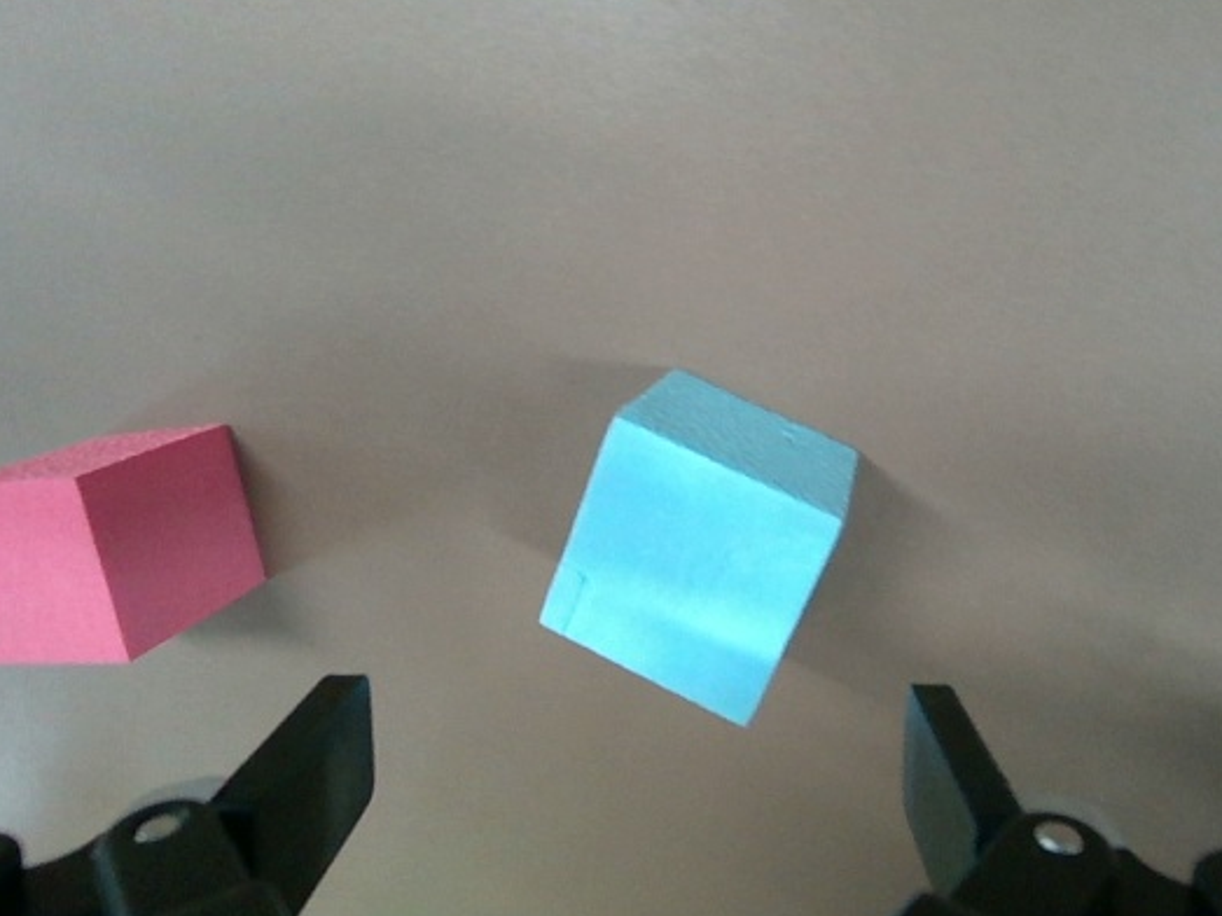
**Does the light blue block near (713, 505) have a width larger than 1.3 inches?**
yes

**Using depth, how far is the light blue block near (713, 505) from the pink block near (94, 550)?**
About 7.4 inches.

**The pink block near (94, 550) — depth?**
Approximately 10.3 inches.

**What distance is the light blue block near (713, 505) from the camera at?**
Around 8.3 inches.

